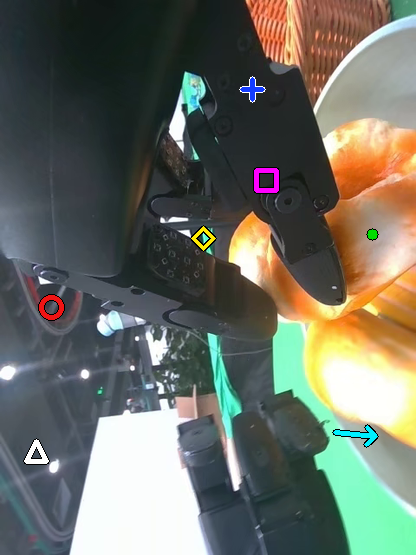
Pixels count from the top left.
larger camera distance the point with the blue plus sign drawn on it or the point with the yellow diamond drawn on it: The point with the yellow diamond drawn on it
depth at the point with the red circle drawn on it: 425.0 cm
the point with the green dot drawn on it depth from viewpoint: 10.4 cm
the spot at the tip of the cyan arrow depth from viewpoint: 18.3 cm
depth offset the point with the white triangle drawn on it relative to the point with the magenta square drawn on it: 313.1 cm
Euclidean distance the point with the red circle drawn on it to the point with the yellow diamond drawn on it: 379.3 cm
